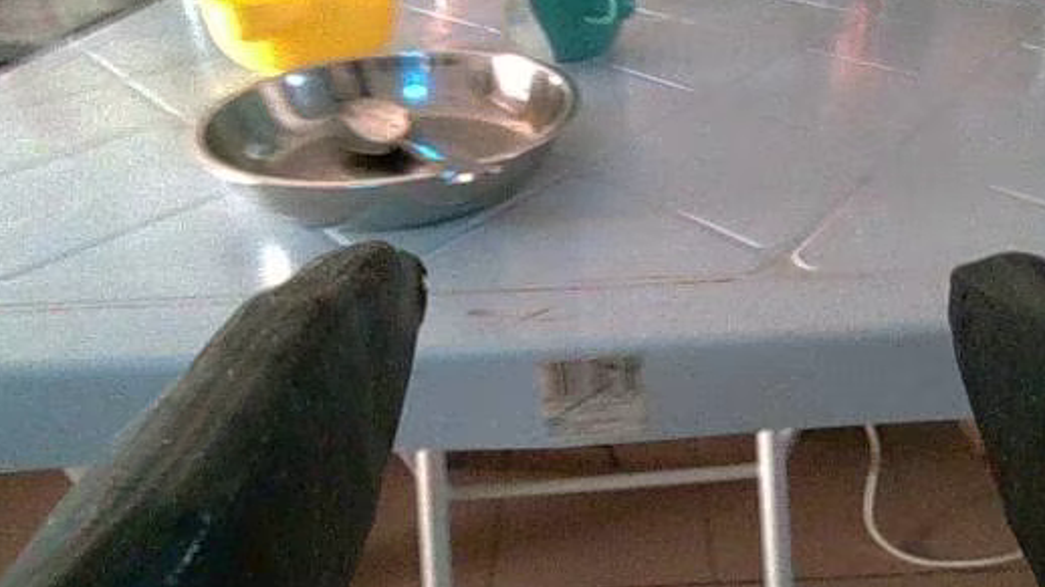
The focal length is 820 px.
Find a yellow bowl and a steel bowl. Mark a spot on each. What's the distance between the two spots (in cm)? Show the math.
Yellow bowl: at (287, 17), depth ~ 42.3 cm
Steel bowl: at (497, 107), depth ~ 39.0 cm
Gap in the image plane ~ 12.6 cm
Depth gap = 42.3 - 39.0 = 3.3 cm
Distance = sqrt(gap in the image plane**2 + depth gap**2) = sqrt(12.6**2 + 3.3**2) = 13.0 cm
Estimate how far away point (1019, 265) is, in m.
0.09
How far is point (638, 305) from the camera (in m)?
0.27
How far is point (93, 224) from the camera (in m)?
0.33
